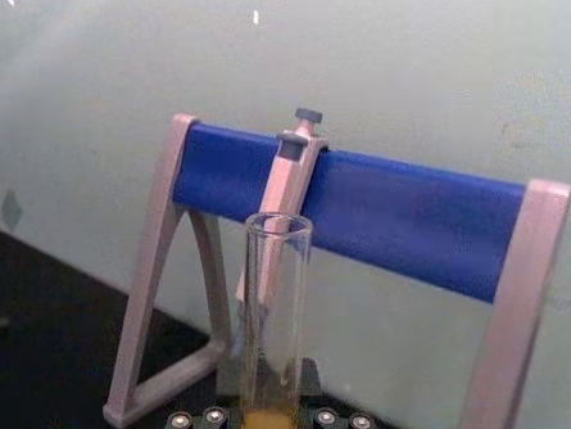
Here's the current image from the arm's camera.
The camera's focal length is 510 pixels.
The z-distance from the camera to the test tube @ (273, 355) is 13 cm.
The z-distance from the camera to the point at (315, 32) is 46 cm.
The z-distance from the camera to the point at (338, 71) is 45 cm.
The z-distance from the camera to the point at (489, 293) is 29 cm.
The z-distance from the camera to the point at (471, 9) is 38 cm.
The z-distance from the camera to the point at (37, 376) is 49 cm.
